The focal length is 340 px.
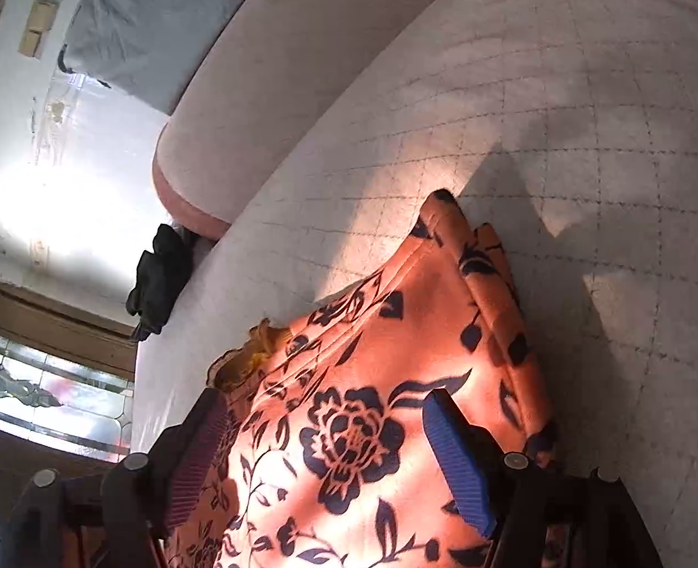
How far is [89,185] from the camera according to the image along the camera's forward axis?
79.5cm

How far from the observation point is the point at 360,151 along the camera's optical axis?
0.329 m

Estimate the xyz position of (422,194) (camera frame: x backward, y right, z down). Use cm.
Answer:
(-23.8, 5.4, -6.4)

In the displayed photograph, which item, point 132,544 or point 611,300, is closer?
point 132,544

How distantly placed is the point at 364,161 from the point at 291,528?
0.310 metres

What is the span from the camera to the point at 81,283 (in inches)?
43.39

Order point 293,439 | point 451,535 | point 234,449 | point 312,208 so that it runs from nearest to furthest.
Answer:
point 451,535
point 293,439
point 234,449
point 312,208

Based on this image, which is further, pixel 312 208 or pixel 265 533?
pixel 312 208

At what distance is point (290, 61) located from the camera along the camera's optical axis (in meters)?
0.426

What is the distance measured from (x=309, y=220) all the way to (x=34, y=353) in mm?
1298

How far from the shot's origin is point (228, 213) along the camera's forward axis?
24.07 inches

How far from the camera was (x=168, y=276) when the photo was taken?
64.0 centimetres

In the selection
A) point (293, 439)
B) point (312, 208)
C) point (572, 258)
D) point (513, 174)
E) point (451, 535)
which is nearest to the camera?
point (451, 535)

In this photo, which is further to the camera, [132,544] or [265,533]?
[265,533]

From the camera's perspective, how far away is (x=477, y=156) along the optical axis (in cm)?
20.6

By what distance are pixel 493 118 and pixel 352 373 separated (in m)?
0.193

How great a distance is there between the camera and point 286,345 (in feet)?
0.907

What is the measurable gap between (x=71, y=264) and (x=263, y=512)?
1335 mm

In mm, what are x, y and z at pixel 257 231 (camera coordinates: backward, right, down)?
(-466, -128, -74)

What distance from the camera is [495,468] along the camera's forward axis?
2.87 inches

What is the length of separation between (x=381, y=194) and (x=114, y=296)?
54.57 inches

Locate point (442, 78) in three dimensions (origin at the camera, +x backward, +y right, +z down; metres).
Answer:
(-0.260, 0.087, -0.185)

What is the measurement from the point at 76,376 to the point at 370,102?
4.432 ft
